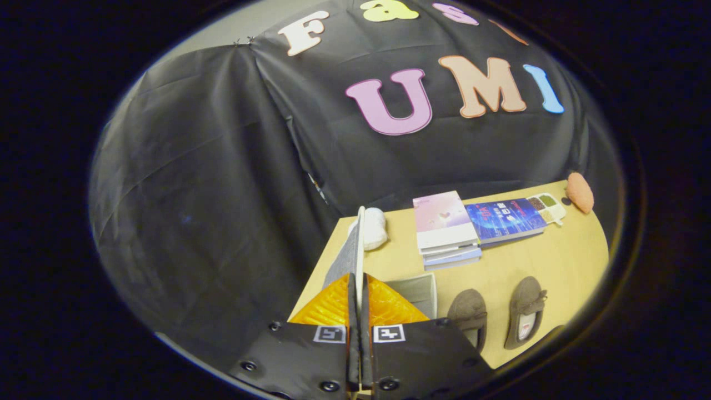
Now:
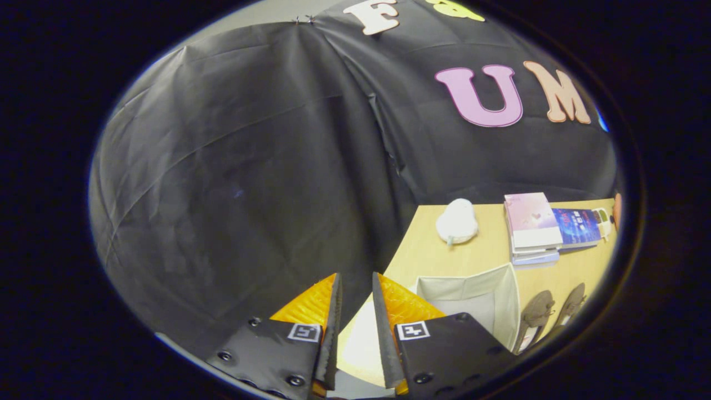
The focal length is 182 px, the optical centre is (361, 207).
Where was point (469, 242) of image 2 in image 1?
[381, 248]
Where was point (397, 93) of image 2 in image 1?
[311, 113]
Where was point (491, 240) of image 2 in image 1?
[405, 243]
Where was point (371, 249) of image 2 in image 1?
[297, 262]
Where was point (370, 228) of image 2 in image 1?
[291, 243]
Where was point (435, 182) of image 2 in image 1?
[352, 194]
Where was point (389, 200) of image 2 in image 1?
[308, 216]
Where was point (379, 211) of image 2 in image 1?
[299, 227]
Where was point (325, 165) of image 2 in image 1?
[239, 189]
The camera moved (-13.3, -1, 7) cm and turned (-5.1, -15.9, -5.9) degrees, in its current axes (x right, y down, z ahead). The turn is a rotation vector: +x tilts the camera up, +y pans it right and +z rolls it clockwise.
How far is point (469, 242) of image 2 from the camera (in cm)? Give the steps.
Same point in image 1: (381, 248)
Lens distortion: too large to triangulate
Depth ≈ 53.2 cm
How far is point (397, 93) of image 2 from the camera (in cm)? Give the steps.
Same point in image 1: (311, 113)
Lens distortion: too large to triangulate
Depth ≈ 62.2 cm
